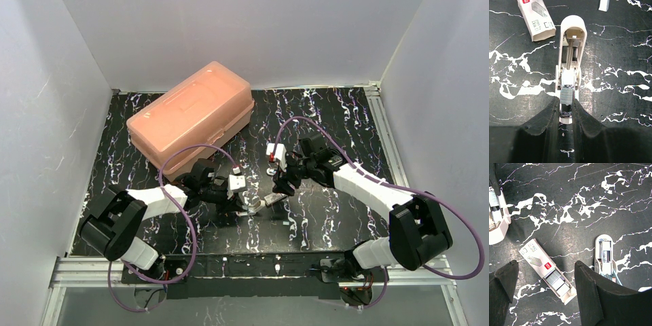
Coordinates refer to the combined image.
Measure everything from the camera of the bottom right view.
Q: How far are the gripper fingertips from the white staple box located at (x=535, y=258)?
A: 0.070 m.
